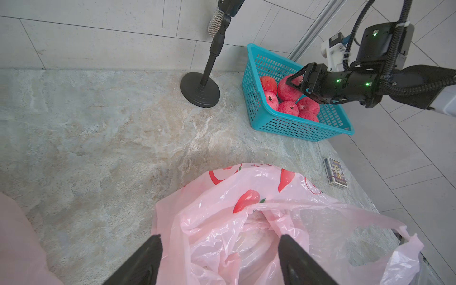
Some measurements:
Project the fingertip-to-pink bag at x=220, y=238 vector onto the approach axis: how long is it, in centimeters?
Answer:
8.3 cm.
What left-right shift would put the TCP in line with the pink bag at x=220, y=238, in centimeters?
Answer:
Left: 0.2 cm.
